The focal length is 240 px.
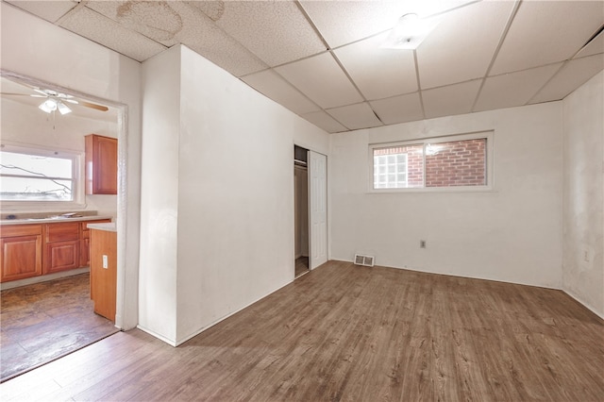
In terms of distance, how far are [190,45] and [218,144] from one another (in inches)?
33.8

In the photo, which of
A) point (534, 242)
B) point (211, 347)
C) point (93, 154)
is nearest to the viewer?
point (211, 347)

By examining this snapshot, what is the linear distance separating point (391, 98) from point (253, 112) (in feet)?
5.98

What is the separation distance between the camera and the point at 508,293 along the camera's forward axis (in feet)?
10.3

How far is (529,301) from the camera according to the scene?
292cm

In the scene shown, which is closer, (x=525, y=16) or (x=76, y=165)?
(x=525, y=16)

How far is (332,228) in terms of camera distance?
193 inches

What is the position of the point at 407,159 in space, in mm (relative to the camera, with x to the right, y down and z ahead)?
(1889, -754, 4367)

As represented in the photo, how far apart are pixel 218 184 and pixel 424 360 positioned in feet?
7.65

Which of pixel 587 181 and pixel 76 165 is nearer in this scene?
pixel 587 181

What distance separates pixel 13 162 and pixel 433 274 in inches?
270

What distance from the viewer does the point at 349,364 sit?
1.83 m

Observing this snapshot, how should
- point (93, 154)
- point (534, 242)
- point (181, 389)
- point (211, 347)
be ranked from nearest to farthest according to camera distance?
point (181, 389)
point (211, 347)
point (534, 242)
point (93, 154)

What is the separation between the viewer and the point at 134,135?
7.59 feet

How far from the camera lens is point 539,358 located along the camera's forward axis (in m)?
1.88

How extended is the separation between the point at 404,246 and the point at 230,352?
3.32 metres

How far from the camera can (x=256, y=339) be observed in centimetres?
216

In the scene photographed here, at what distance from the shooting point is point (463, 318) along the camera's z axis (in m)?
2.52

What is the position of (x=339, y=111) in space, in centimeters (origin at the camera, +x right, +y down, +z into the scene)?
(57, -135, 369)

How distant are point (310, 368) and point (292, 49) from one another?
8.47 ft

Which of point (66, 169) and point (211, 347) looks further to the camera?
point (66, 169)

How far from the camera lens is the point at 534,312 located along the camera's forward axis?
263 centimetres

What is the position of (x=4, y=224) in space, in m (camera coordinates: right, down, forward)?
(-3.94, 0.31, 3.22)
